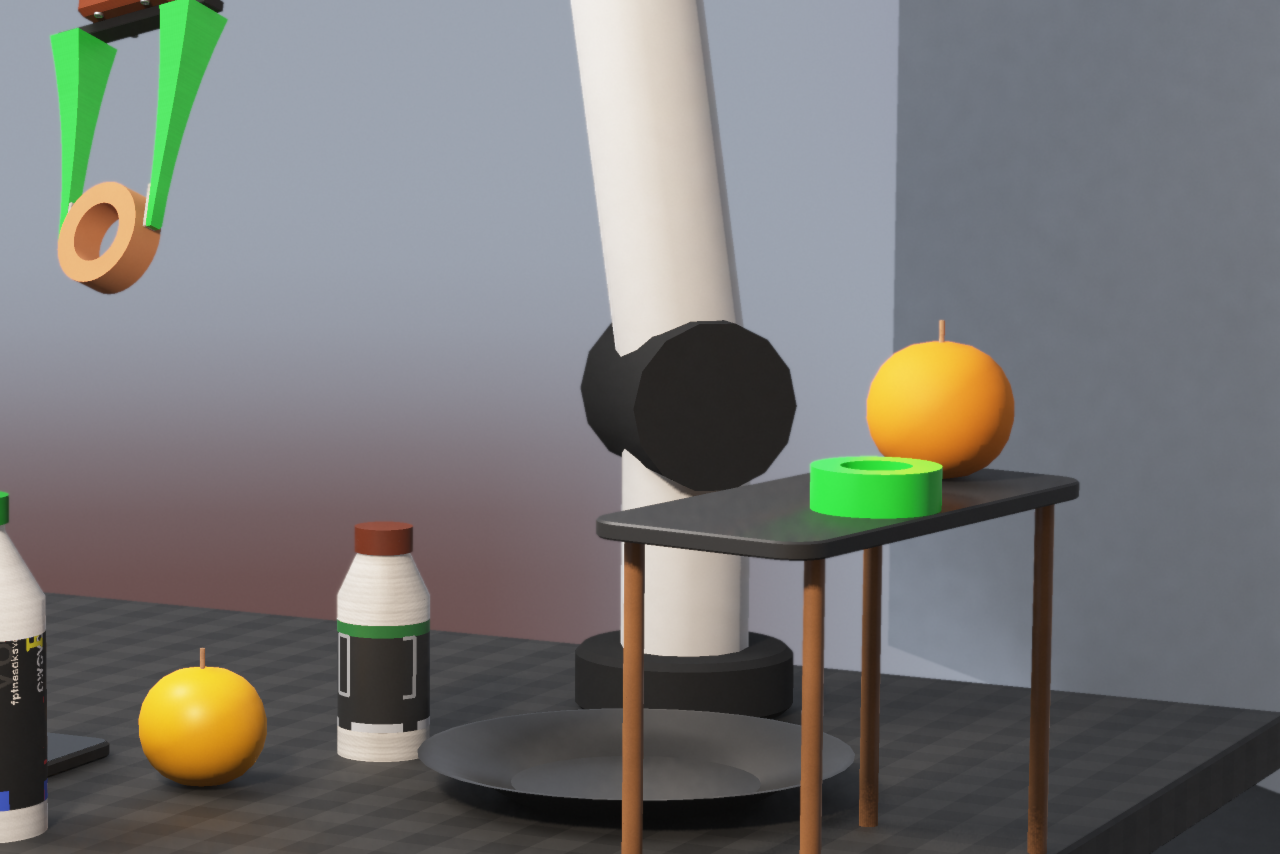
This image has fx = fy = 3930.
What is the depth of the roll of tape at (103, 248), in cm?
202.1
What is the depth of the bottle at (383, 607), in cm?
202.3
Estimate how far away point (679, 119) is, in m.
2.079
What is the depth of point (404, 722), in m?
2.012
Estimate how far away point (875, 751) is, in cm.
187.2
